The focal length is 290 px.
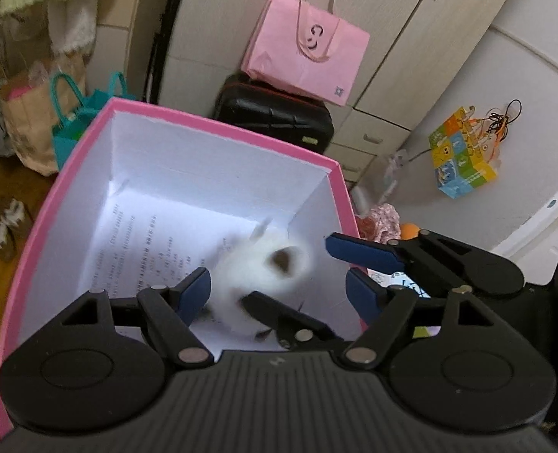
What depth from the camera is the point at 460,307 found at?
0.264ft

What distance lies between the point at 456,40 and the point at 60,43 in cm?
141.0

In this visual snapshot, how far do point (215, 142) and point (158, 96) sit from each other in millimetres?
831

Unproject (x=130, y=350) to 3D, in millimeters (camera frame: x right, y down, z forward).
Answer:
(-36, 31, 58)

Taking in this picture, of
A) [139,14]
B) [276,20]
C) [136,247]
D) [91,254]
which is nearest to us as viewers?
[91,254]

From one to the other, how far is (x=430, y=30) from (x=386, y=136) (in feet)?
1.70

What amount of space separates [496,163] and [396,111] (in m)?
0.48

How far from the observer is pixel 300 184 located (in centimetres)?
26.6

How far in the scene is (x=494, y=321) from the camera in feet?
0.21

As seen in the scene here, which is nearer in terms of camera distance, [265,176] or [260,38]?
[265,176]

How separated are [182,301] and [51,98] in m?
0.86

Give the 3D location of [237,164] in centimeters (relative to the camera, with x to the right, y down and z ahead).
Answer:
(-3.6, -5.4, 24.6)

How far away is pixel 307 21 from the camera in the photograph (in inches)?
25.34

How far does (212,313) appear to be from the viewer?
229 millimetres

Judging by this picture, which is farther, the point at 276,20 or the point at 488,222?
the point at 488,222

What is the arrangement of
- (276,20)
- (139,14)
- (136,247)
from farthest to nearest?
(139,14)
(276,20)
(136,247)

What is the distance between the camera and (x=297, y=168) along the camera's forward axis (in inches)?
9.89

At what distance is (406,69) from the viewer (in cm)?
87.3

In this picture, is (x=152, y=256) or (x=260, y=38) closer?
(x=152, y=256)

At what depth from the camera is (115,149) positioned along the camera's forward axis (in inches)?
8.71

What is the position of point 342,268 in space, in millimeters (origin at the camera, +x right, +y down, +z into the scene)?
(48, 32, 212)

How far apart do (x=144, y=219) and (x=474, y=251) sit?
276mm

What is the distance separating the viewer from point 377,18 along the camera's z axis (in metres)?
0.70
